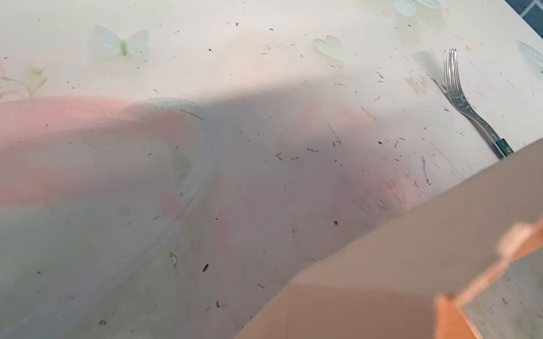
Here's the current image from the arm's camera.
(1) What's the length of the vector from the surface at (373,104) to the surface at (272,142) (inches)? Reply in plain English.
Solution: Somewhere around 4.8 in.
(2) Can you tell me whether the surface at (272,142) or the surface at (541,91) is closer to the camera? Reply in plain English.
Solution: Should be the surface at (272,142).
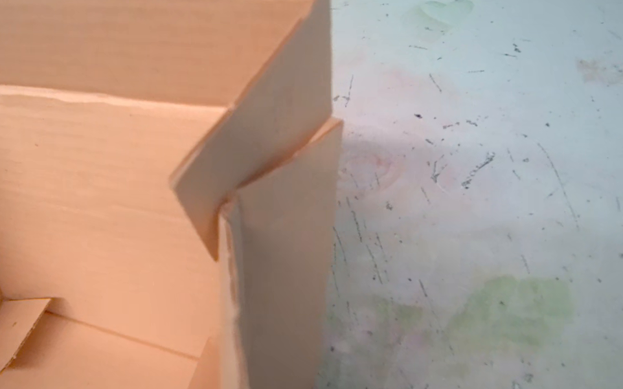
(3) What's the length of the vector from the surface at (443,265) to the surface at (464,371) (inches)? Reply in plain English.
Solution: Somewhere around 1.7 in.
(4) Can you tell me whether the surface at (617,61) or the surface at (464,371) is closer to the camera? Reply in plain English.
Solution: Should be the surface at (464,371).
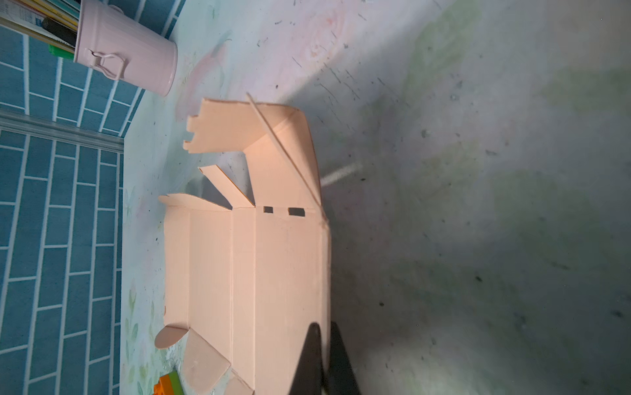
(5) What's the length of the vector from the surface at (208,86) to the surface at (113,16) (inches)? Reply in plain English.
Solution: Somewhere around 7.7 in.
(6) Can you tell me whether the surface at (582,51) or the surface at (200,322) is closer to the camera? Reply in plain English.
Solution: Should be the surface at (582,51).
